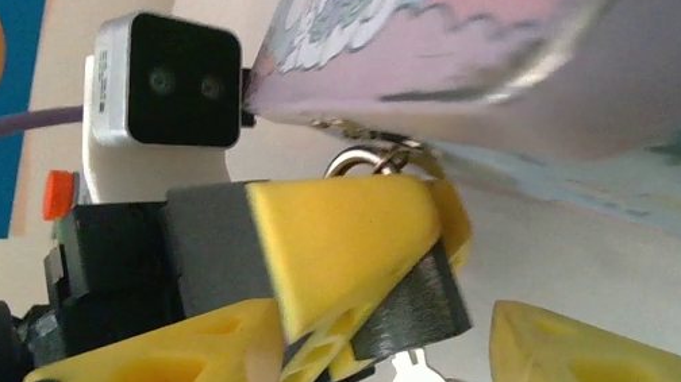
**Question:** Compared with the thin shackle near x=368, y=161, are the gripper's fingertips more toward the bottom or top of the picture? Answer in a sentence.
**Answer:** The gripper's fingertips are nearer the bottom of the picture than the thin shackle near x=368, y=161.

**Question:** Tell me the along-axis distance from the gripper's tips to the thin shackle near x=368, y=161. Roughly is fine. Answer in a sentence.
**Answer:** The approach depth from the fingertips to the thin shackle near x=368, y=161 is about 4 centimetres.

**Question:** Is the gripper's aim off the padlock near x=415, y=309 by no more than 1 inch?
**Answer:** Yes

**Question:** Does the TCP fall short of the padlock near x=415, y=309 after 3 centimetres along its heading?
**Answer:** No

